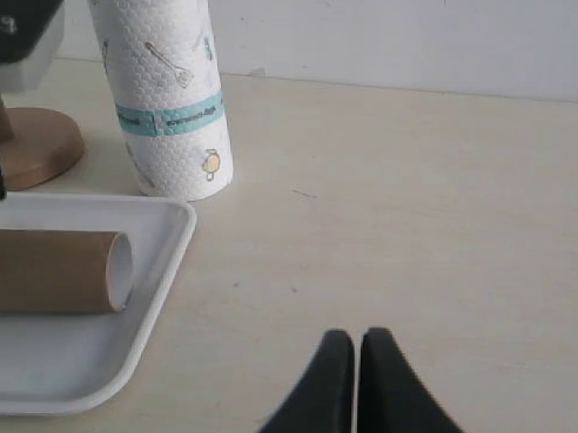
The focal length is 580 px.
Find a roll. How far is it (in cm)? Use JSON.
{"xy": [165, 75], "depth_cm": 40.8}
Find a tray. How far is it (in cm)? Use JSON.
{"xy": [60, 357], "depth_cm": 33.5}
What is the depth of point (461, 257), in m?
0.417
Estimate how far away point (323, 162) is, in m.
0.525
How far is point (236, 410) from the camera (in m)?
0.310
